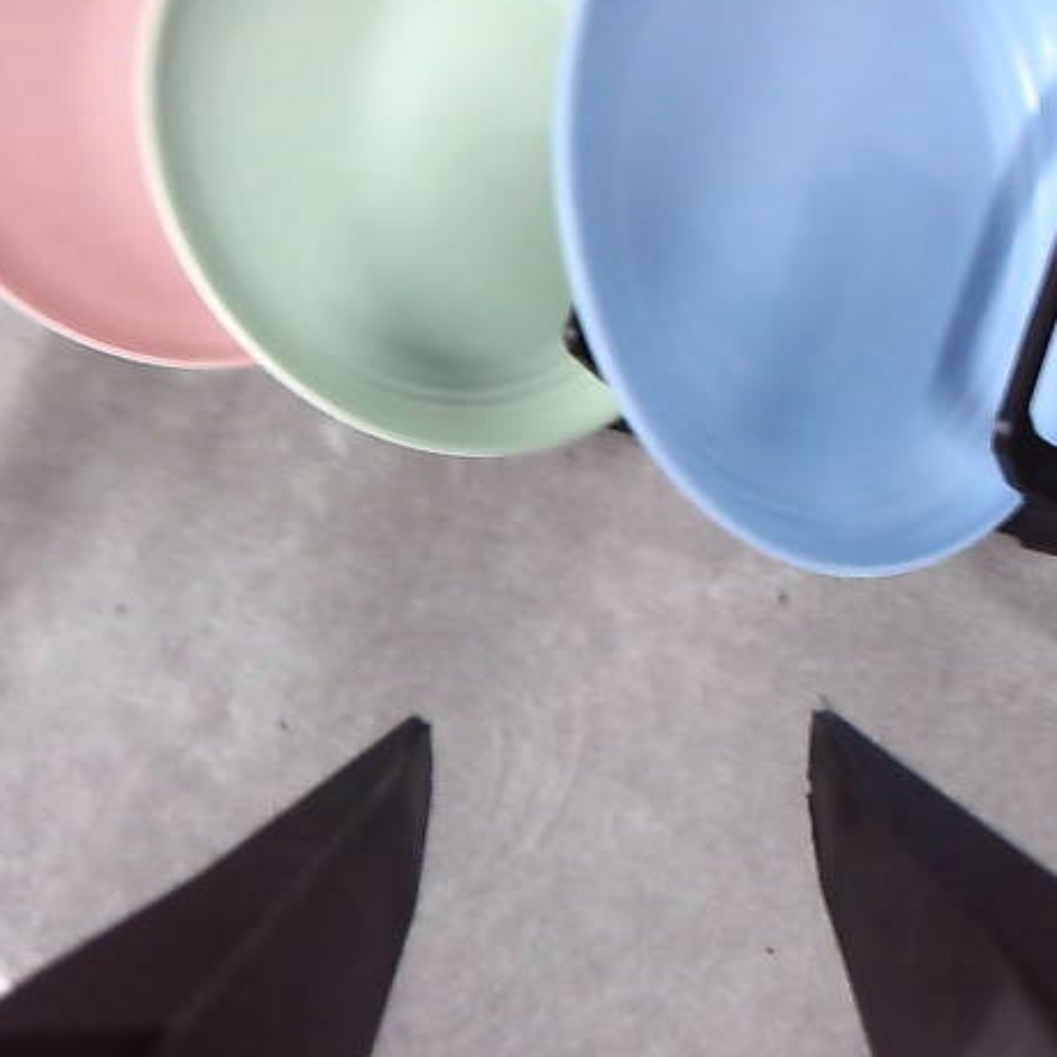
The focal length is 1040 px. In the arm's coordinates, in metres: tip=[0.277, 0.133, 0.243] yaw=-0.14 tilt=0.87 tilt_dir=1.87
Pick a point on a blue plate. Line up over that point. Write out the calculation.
Blue plate: pixel (822, 146)
Where the gripper would land: (945, 864)
Error right in the picture ~ 0.005 m (measured in the arm's xy plane; from this camera angle, the point appears left of the landing spot)
Error up in the picture ~ 0.177 m
Picture right, in the arm's axes = (cos(yaw), sin(yaw)) = (cos(-0.14), sin(-0.14)) = (0.990, -0.140)
Picture up, in the arm's axes = (-sin(yaw), cos(yaw)) = (0.140, 0.990)
Move = error right * picture right + error up * picture up = 0.005 * (0.990, -0.140) + 0.177 * (0.140, 0.990) = (0.030, 0.175) m
Target = tip + move = (0.277, 0.133) + (0.030, 0.175) = (0.307, 0.308) m
Distance to move = sqrt(0.030**2 + 0.175**2) = 0.178 m
Lined up before moving (within 0.02 m)? 0.178 >= 0.02, so no
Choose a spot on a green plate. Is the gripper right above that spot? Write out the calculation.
Green plate: pixel (351, 100)
Where the gripper would land: (945, 864)
Error right in the picture ~ -0.137 m
Error up in the picture ~ 0.227 m
Picture right, in the arm's axes = (cos(yaw), sin(yaw)) = (cos(-0.14), sin(-0.14)) = (0.990, -0.140)
Picture up, in the arm's axes = (-sin(yaw), cos(yaw)) = (0.140, 0.990)
Move = error right * picture right + error up * picture up = -0.137 * (0.990, -0.140) + 0.227 * (0.140, 0.990) = (-0.104, 0.244) m
Target = tip + move = (0.277, 0.133) + (-0.104, 0.244) = (0.173, 0.377) m
Distance to move = sqrt((-0.104)**2 + 0.244**2) = 0.265 m
Lined up (within 0.02 m)? 0.265 >= 0.02, so no
